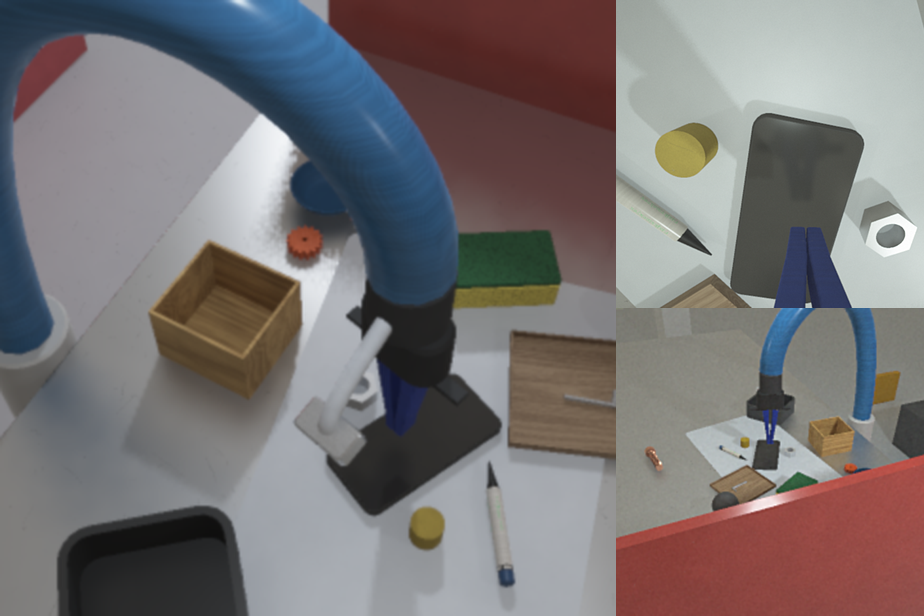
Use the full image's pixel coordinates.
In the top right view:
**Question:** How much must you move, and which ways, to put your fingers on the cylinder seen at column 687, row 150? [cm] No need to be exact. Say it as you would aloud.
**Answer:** Left: seven centimetres; up: five centimetres; forward: one centimetre.

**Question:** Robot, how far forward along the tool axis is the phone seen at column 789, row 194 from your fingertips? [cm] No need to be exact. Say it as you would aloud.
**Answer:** Three centimetres.

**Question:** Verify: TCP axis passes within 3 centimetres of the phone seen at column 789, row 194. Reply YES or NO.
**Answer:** YES.

